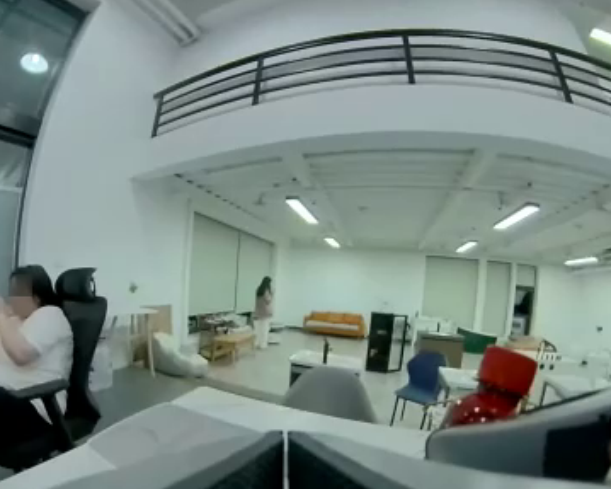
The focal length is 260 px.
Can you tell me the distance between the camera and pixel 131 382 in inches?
77.66

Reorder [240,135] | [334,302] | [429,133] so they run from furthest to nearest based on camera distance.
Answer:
1. [334,302]
2. [240,135]
3. [429,133]

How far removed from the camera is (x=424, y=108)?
190.3cm

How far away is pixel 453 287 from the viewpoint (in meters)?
4.884

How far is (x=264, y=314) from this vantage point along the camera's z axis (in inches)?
175.97

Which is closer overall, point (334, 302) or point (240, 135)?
point (240, 135)

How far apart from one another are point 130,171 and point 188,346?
2.522 metres

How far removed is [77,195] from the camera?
2146 mm

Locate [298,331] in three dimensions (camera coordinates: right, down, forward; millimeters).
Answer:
(-144, 1968, 5605)

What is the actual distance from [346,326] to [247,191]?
3320 millimetres

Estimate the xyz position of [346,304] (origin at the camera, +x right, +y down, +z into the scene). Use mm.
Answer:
(897, 1267, 5425)

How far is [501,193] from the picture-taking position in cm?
293.5

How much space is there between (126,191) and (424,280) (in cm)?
528.9

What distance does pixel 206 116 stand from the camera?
2802 mm

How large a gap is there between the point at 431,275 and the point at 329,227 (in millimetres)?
2312

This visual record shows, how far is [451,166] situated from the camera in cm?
275.6

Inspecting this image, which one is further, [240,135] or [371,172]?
[371,172]

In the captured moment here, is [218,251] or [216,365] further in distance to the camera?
[218,251]

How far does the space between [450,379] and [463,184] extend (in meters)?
2.240

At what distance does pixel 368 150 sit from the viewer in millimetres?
2701

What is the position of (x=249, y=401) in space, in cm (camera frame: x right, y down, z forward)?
(-15.2, 42.1, 59.8)

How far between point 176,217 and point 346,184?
8.006ft

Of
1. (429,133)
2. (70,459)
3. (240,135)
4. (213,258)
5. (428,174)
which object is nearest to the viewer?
(70,459)
